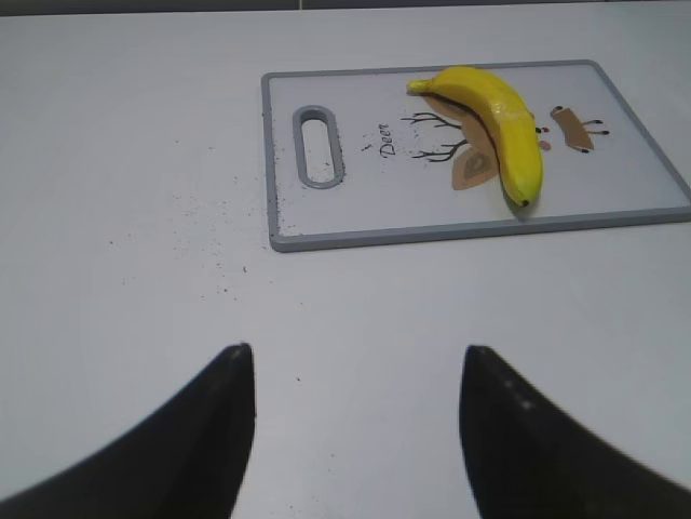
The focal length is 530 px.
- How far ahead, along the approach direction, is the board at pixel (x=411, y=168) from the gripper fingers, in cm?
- 36.2 centimeters
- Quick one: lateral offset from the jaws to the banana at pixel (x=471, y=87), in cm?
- right: 11.0 centimeters
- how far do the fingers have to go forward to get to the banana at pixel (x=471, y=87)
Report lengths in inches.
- 16.4 inches
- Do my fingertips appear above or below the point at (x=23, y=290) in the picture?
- below
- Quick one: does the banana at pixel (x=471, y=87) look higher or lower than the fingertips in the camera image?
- higher
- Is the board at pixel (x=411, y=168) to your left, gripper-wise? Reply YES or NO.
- NO
